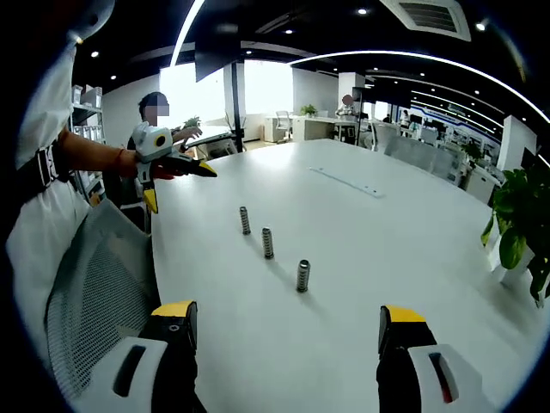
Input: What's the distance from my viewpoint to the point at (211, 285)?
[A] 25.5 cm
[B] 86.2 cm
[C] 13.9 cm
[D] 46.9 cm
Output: [A]
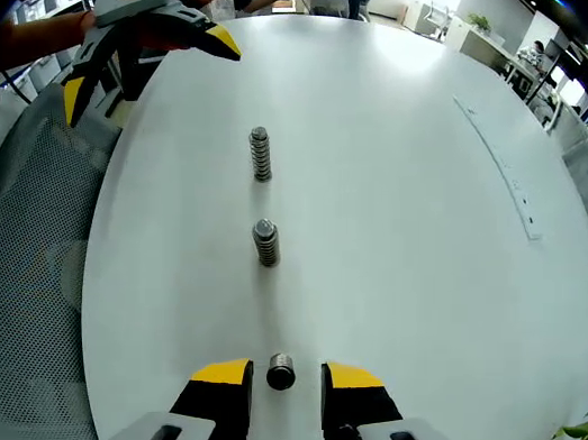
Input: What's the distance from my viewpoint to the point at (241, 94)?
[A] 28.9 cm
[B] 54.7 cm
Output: [A]
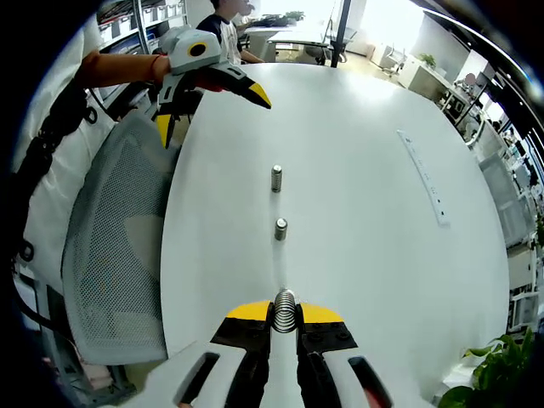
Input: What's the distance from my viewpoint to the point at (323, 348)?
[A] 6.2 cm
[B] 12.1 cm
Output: [A]
